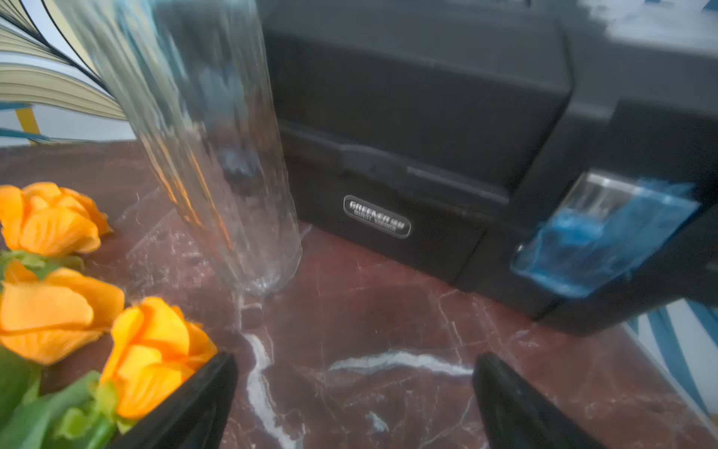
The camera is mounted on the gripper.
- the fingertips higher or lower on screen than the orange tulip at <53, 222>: lower
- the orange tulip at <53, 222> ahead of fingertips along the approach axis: 5 inches
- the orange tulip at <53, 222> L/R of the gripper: left
